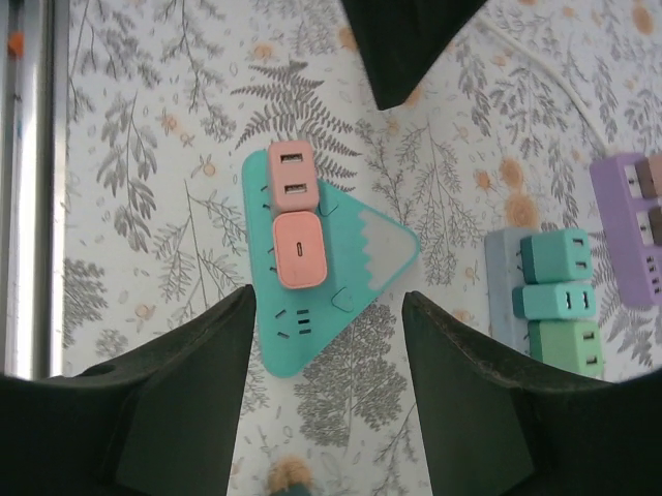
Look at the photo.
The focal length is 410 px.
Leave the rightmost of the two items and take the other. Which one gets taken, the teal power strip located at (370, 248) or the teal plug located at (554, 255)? the teal power strip
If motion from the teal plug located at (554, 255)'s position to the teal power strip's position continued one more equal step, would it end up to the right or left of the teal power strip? left
